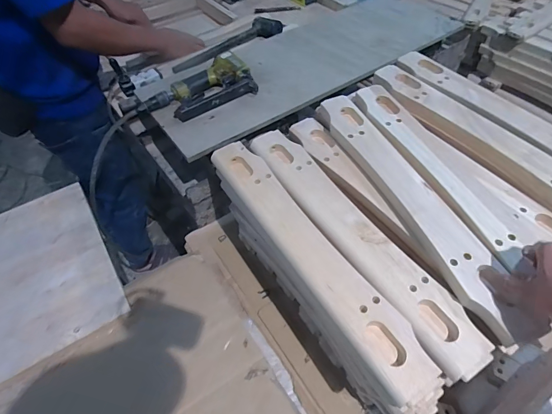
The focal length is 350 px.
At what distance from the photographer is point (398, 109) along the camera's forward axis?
656 mm

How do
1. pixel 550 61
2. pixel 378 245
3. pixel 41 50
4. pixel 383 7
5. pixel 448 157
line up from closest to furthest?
pixel 378 245 → pixel 448 157 → pixel 41 50 → pixel 383 7 → pixel 550 61

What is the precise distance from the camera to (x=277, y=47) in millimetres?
935

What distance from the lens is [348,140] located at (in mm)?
616

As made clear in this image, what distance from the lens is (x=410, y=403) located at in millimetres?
394

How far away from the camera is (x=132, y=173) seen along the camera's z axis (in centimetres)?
118.3

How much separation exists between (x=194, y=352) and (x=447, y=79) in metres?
0.712

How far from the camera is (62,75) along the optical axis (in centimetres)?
90.6

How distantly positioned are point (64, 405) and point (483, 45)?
1634 mm

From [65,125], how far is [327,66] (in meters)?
0.753

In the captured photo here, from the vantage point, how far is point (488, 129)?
2.034ft

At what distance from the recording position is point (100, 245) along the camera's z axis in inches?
27.10

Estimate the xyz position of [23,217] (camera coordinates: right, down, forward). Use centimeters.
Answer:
(-53.8, 2.2, 74.5)

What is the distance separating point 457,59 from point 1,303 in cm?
137.9

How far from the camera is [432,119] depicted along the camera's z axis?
0.645 m

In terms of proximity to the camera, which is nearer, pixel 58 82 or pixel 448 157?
pixel 448 157

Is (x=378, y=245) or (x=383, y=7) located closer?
(x=378, y=245)

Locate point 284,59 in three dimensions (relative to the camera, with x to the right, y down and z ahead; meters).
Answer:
(0.021, -0.375, 0.887)

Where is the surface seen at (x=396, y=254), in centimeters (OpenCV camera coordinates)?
(17.3, 6.8, 50.2)

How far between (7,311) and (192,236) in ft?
1.190

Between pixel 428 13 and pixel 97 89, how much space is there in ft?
3.164

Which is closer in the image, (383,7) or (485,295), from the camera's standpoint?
(485,295)

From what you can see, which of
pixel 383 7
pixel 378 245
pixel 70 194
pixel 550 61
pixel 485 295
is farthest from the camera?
pixel 550 61
